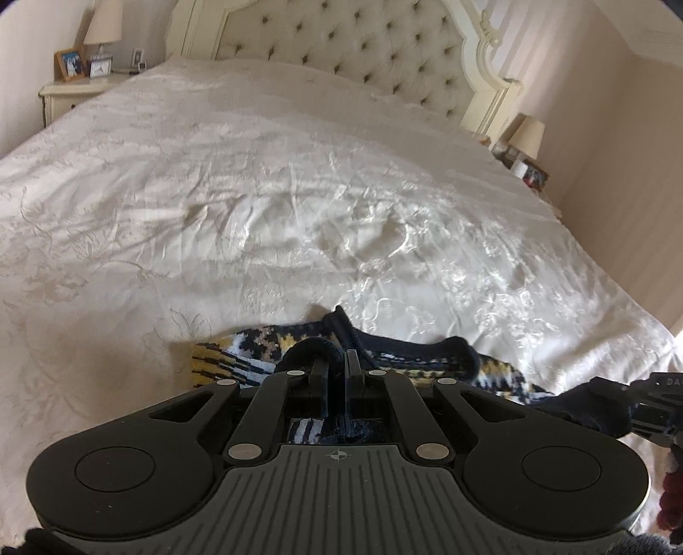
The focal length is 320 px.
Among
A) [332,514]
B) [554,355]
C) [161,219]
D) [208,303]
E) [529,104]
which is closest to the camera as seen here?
[332,514]

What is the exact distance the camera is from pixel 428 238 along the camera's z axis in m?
0.539

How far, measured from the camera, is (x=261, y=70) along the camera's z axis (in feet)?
3.066

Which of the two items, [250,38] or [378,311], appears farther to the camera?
[250,38]

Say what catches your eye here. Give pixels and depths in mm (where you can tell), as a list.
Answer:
- lamp [102, 30]
- knitted sweater [265, 354]: 265 mm
- bedspread [298, 192]: 500 mm

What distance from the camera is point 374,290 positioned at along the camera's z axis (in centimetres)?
39.3

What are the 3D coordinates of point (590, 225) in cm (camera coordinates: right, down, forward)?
(161.2, -40.4, 155.7)

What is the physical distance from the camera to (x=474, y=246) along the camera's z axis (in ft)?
1.967

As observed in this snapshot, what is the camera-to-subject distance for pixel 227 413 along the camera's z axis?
80mm

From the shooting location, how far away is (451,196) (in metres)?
0.760

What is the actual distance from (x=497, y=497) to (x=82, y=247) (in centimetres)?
38.8

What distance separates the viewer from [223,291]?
303 mm

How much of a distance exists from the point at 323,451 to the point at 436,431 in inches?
1.05

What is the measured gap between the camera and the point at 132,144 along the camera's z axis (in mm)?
431

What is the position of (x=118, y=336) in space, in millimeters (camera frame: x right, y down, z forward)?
(-189, 42, 223)

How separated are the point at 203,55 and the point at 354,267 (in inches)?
51.20

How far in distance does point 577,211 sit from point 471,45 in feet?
4.244

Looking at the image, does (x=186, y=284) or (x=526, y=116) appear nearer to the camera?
(x=186, y=284)
